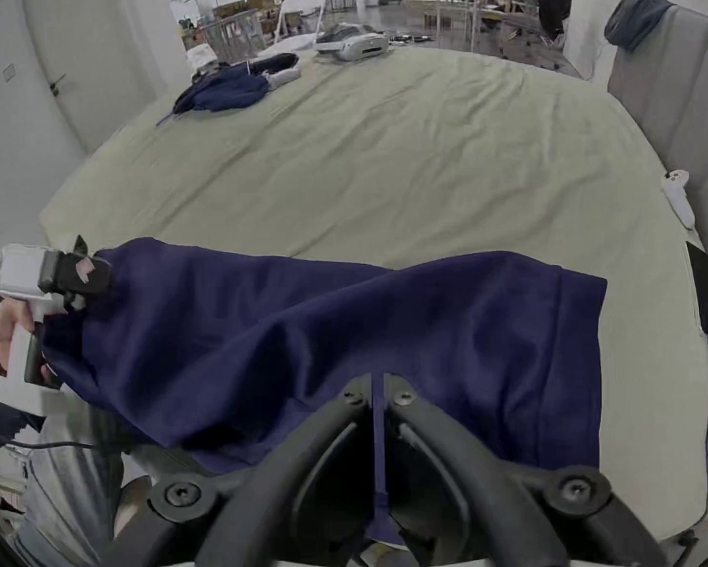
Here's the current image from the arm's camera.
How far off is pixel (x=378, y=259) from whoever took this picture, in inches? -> 10.9 in
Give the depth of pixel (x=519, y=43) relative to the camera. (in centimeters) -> 184.1 cm
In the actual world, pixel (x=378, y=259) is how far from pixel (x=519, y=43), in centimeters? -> 344.0 cm
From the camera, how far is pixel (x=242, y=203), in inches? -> 14.0 in
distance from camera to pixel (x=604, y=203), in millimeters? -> 265 mm
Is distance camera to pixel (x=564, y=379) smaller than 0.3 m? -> yep
